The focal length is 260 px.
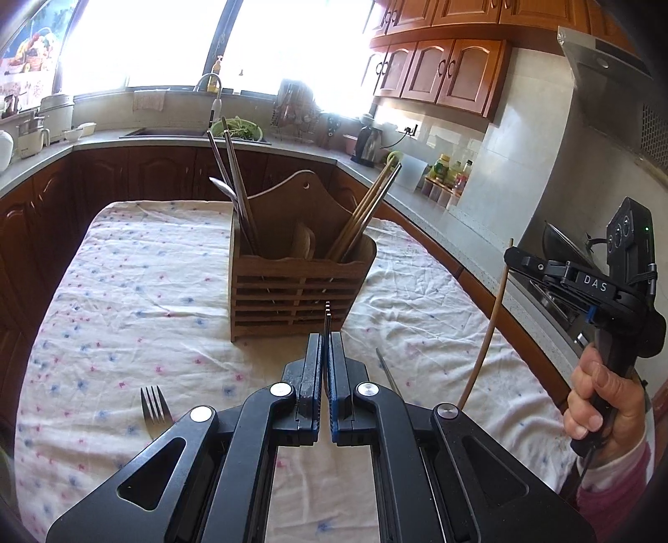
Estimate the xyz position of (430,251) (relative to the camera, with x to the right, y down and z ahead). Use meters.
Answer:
(0.328, -0.069, 0.727)

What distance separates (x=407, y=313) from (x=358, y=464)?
0.272 m

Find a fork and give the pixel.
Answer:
(327, 320)

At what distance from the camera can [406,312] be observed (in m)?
0.416

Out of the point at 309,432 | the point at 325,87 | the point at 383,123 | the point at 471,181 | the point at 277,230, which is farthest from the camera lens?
the point at 383,123

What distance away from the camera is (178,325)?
0.269 meters

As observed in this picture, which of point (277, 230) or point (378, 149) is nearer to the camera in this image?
point (277, 230)

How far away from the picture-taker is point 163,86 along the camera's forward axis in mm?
1159

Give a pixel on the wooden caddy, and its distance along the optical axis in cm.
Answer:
(299,288), 26.3 cm

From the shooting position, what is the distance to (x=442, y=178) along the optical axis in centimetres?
120.4

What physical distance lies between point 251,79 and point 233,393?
1906 mm

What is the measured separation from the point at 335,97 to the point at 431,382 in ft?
6.607

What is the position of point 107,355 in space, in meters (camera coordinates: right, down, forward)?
(-0.232, 0.088, 0.197)

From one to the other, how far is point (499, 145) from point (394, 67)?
905mm

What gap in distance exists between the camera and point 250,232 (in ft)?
0.830

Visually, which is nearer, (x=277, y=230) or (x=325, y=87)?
(x=277, y=230)

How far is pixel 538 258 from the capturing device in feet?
0.523

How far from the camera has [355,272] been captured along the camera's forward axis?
0.274 meters

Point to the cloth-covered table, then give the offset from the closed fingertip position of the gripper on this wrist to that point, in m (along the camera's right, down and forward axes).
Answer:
(125, 293), offset (-0.263, -0.010, 0.143)

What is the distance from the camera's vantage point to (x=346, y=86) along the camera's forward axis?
1613 millimetres
